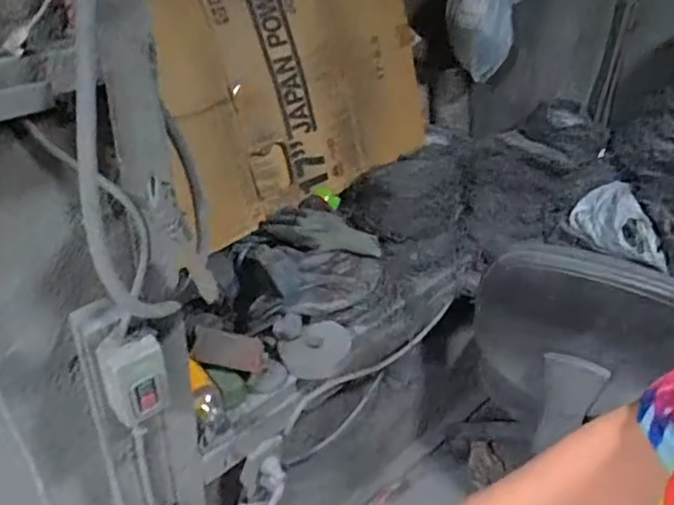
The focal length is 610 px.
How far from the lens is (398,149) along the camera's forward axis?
4.507ft

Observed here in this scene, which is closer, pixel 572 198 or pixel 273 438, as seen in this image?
pixel 273 438

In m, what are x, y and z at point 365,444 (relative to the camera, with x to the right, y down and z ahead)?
(0.061, 0.414, 1.319)

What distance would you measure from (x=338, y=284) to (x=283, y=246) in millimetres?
112

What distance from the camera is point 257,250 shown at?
1032 mm

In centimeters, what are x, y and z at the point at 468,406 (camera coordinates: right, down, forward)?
(31.5, 36.9, 146.5)

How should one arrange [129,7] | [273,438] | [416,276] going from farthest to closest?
[416,276] → [273,438] → [129,7]

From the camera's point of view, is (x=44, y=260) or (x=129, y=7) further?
(x=44, y=260)

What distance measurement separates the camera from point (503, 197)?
1.193 m

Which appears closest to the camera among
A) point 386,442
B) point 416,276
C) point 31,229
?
point 31,229

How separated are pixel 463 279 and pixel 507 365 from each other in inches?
7.20

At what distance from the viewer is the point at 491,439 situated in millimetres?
1501

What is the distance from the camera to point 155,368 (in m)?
0.683

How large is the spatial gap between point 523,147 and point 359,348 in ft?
1.639

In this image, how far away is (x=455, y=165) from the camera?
1.158 m

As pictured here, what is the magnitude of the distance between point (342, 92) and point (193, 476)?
2.390ft

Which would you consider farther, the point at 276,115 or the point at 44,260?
the point at 276,115

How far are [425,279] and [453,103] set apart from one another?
48.7 cm

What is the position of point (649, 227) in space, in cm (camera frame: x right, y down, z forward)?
(56.4, -4.5, 110.4)

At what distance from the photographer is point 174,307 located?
658mm

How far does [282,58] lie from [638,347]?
2.513 feet

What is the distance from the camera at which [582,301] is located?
98.8 centimetres

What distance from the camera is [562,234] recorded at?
1.196 metres
